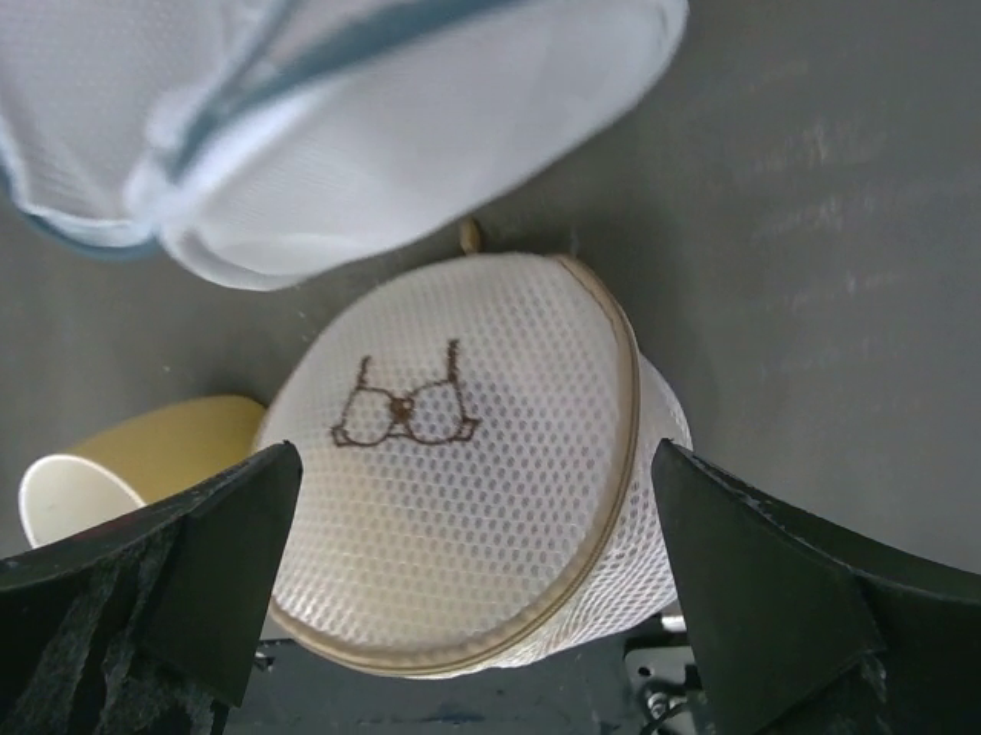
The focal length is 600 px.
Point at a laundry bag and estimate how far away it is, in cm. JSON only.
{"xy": [459, 490], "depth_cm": 19.7}
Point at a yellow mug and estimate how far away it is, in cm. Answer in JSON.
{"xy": [138, 458], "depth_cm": 25.4}
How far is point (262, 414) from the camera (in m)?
0.33
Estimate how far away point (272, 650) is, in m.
0.40
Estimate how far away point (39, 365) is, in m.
0.38
